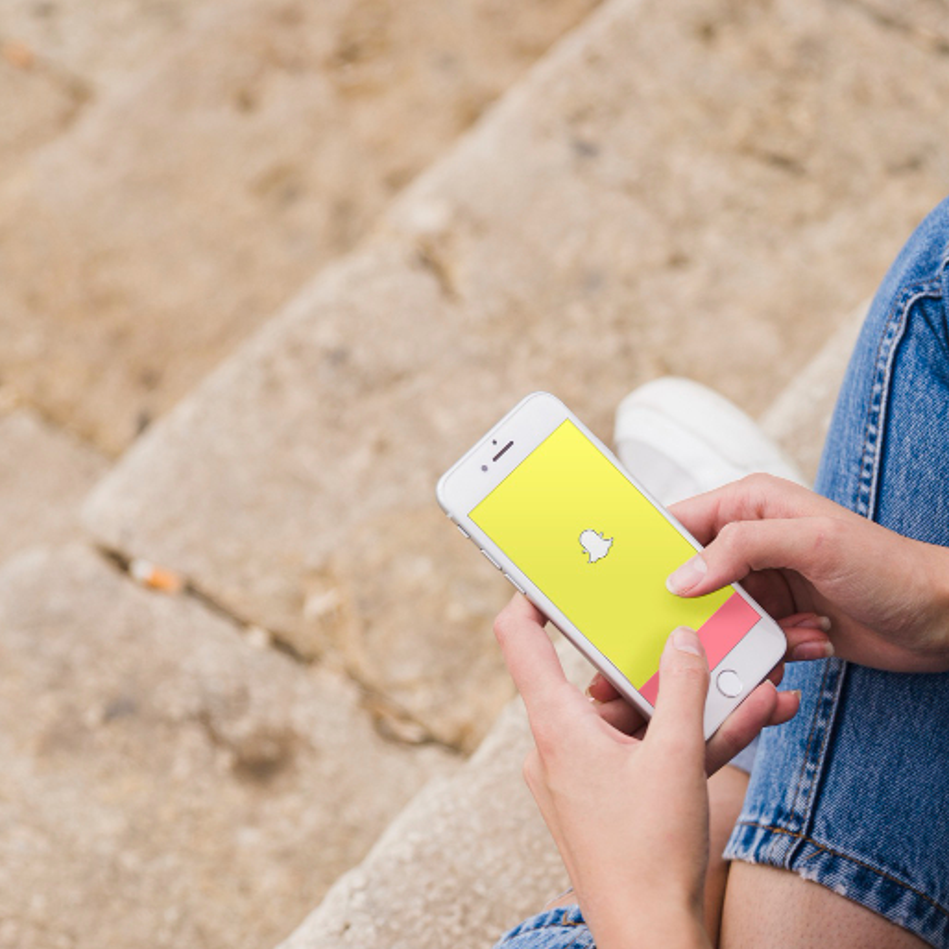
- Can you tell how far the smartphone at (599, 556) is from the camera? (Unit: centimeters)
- roughly 55.5 cm
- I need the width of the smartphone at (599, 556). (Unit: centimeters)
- roughly 5.8 cm
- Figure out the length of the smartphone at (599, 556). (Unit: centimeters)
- roughly 13.4 cm
